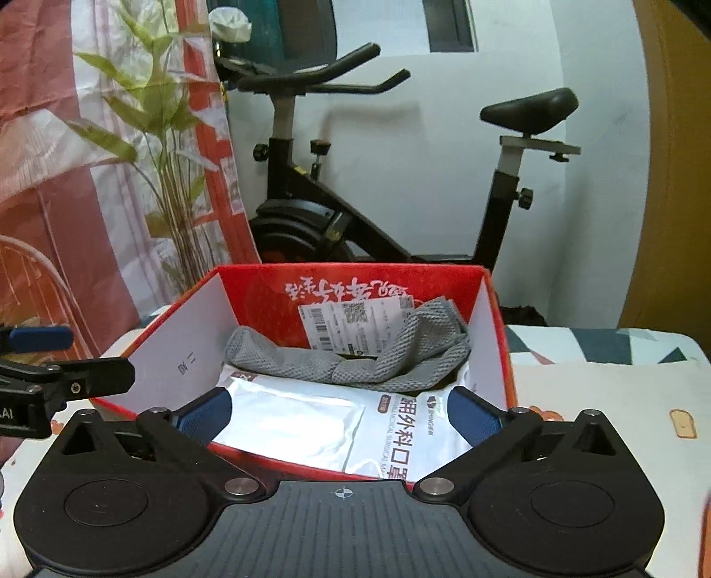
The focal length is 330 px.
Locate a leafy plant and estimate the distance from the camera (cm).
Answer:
(146,134), 49.5 cm

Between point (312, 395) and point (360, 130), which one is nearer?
point (312, 395)

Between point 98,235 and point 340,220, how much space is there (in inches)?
23.49

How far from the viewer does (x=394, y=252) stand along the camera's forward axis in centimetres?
87.1

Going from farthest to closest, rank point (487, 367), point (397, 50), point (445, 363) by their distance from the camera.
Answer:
point (397, 50) > point (445, 363) > point (487, 367)

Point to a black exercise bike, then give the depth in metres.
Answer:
[356,222], 0.869 metres

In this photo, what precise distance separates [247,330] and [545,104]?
0.70m

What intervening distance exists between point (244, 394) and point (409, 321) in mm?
181

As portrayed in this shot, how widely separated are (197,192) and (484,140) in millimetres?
835

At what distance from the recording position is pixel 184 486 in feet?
0.17

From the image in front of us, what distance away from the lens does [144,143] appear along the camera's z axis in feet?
1.63

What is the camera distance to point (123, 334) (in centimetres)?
52.9

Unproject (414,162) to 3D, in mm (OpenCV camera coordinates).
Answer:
(240, -480, 976)

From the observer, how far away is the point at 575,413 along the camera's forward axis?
27.4 cm

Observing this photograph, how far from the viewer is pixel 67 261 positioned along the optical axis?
1.295 feet

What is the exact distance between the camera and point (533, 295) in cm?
107.5

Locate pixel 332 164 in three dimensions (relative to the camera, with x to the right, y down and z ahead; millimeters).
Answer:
(-25, -508, 1071)

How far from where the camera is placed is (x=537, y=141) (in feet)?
1.93

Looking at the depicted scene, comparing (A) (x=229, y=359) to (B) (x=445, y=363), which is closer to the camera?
(B) (x=445, y=363)
